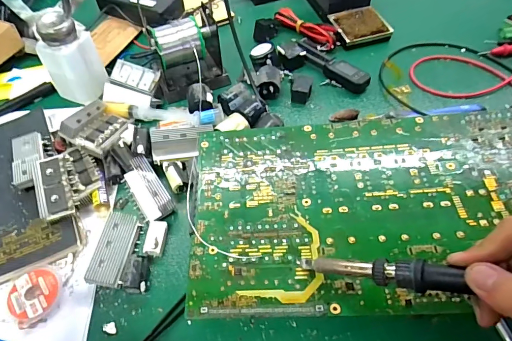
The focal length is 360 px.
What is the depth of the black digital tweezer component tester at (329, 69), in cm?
47.5
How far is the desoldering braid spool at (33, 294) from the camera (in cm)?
32.5
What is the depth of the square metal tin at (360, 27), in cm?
51.8
